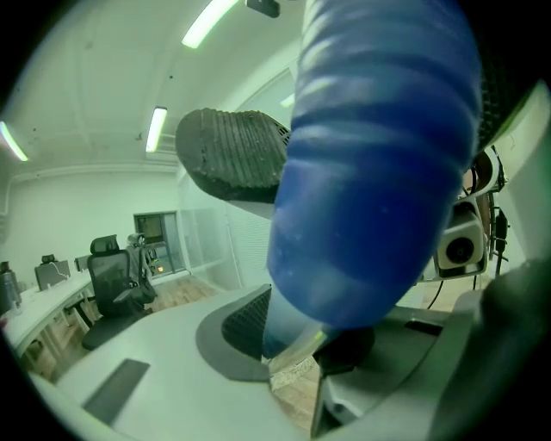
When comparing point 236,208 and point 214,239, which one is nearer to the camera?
point 236,208

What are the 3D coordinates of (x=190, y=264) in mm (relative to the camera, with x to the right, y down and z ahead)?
(-2499, 1214, 3115)

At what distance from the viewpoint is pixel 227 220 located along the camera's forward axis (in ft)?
5.222

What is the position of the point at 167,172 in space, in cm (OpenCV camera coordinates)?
(-327.6, -142.0, 294.8)

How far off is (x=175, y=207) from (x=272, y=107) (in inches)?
149.19

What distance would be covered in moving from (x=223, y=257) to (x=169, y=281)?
8.375 ft

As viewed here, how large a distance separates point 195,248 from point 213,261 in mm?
879

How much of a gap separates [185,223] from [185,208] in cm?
39.3

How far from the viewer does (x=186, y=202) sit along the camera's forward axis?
8.701 feet

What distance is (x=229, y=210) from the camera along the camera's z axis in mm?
1538

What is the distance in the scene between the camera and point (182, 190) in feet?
9.080

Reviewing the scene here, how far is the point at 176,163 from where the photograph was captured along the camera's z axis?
2.915 m

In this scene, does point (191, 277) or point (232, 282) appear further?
point (191, 277)

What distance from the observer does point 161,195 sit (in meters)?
2.887

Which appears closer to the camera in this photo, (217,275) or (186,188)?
(217,275)

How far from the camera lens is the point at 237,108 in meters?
1.275

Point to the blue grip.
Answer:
[369,164]

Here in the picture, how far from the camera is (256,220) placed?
49.90 inches
